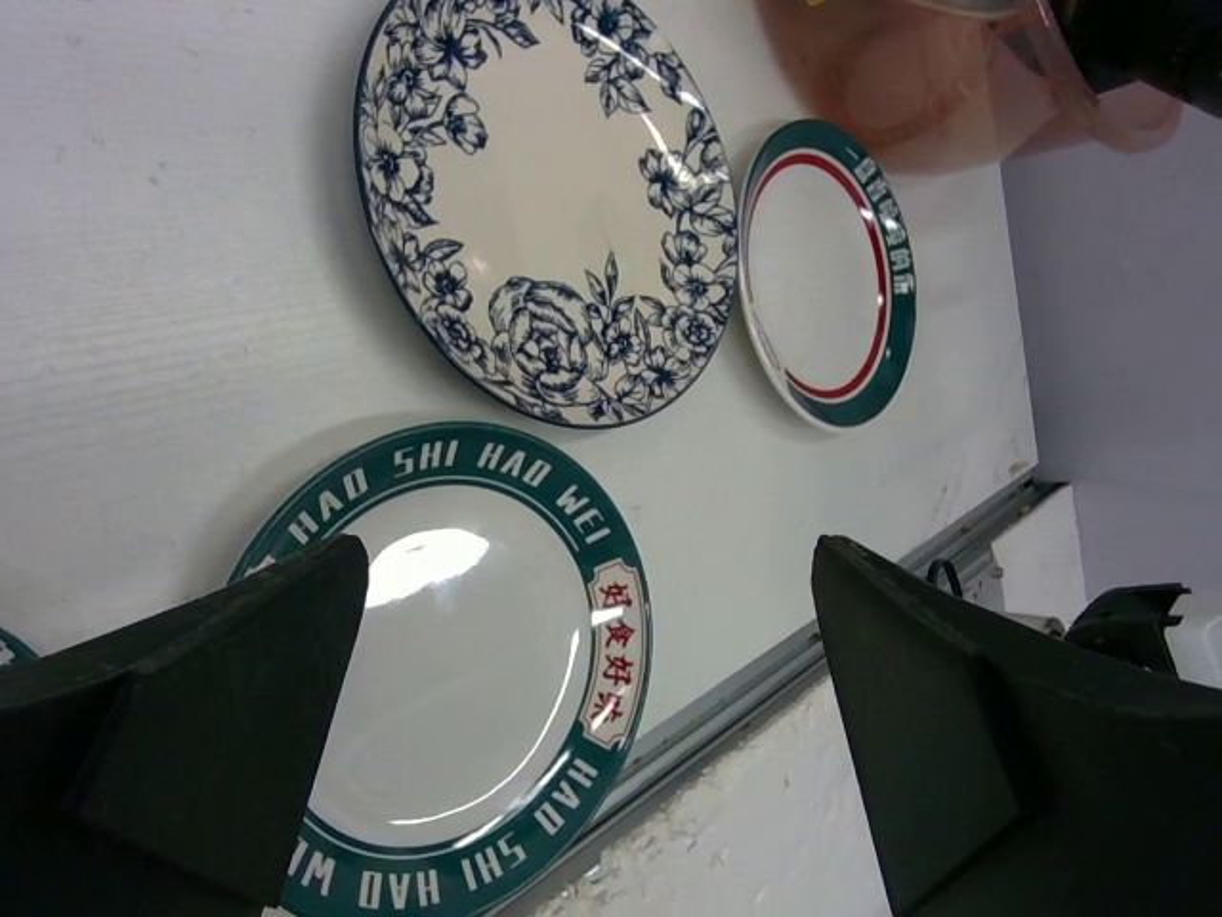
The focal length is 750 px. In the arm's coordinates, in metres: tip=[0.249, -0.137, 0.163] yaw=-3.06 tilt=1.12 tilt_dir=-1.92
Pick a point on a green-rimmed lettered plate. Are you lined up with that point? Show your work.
Green-rimmed lettered plate: pixel (459, 660)
Spot straight below the gripper: (309, 538)
Error right in the image ≈ 0.062 m
Error up in the image ≈ -0.052 m
Image right, in the arm's axes = (cos(yaw), sin(yaw)) = (cos(-3.06), sin(-3.06)) = (-0.997, -0.082)
Image up, in the arm's axes = (-sin(yaw), cos(yaw)) = (0.082, -0.997)
Move = error right × image right + error up × image up = 0.062 × (-0.997, -0.082) + (-0.052) × (0.082, -0.997) = (-0.066, 0.047) m
Target = tip + move = (0.249, -0.137) + (-0.066, 0.047) = (0.183, -0.090) m
Distance to move = √((-0.066)² + 0.047²) = 0.081 m
Lined up (within 0.02 m)? 0.081 ≥ 0.02, so no
